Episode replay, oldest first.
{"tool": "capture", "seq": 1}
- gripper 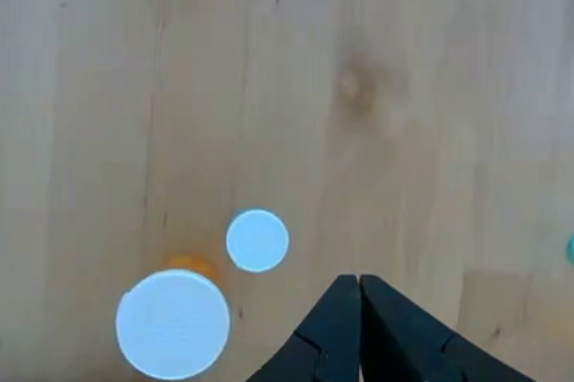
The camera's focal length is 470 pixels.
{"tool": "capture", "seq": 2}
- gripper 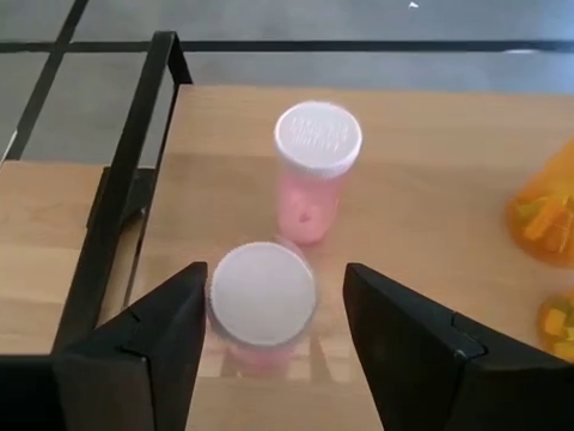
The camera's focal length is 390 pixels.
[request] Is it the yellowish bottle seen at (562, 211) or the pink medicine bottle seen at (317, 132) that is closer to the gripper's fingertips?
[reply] The pink medicine bottle.
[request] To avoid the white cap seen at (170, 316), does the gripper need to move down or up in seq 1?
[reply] Up.
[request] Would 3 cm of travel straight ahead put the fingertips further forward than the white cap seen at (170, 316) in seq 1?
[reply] Nope.
